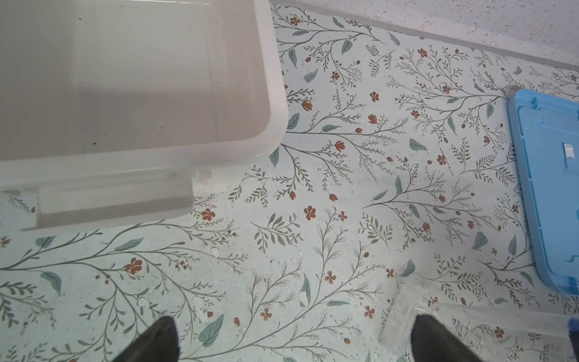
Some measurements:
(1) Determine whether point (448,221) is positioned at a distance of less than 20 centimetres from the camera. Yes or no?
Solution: No
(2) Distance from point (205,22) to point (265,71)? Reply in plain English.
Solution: It comes to 27.5 centimetres.
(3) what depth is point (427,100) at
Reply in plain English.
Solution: Its depth is about 44.8 centimetres.
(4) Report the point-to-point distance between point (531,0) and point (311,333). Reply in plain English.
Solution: Looks like 64.8 centimetres.
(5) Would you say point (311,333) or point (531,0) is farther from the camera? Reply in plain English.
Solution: Point (531,0) is the farther one.
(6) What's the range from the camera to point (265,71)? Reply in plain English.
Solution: It's 19.7 centimetres away.
